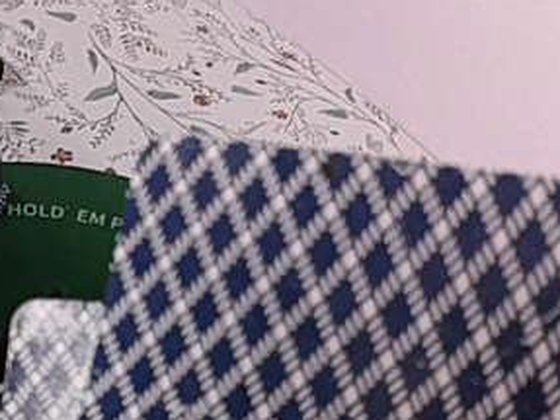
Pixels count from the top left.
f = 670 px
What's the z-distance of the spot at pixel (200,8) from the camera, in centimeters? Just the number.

70.3

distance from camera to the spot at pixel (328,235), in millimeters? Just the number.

47

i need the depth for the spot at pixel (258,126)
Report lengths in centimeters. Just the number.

58.3

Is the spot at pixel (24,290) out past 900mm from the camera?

Nope

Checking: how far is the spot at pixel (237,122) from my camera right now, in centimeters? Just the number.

57.6

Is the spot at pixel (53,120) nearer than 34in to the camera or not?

Yep

